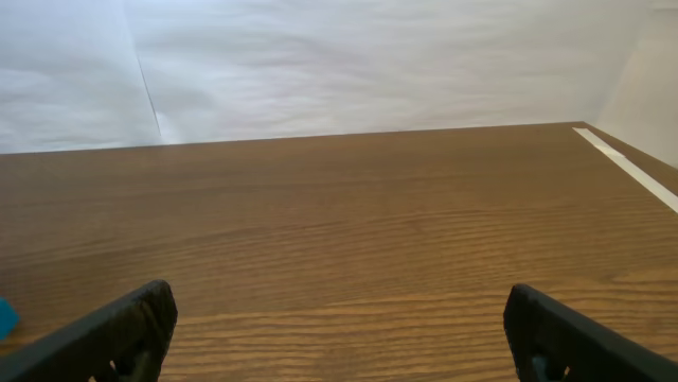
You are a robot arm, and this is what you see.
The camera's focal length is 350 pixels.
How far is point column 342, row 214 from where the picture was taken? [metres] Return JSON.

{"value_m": 0.426}

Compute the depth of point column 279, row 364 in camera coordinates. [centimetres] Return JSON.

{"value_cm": 26.4}

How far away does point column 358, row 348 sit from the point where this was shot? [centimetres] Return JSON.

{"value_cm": 27.4}

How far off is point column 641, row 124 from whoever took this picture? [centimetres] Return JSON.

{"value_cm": 60.2}

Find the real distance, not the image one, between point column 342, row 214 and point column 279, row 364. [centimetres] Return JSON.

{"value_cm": 20.0}

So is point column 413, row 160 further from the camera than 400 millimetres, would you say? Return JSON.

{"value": true}

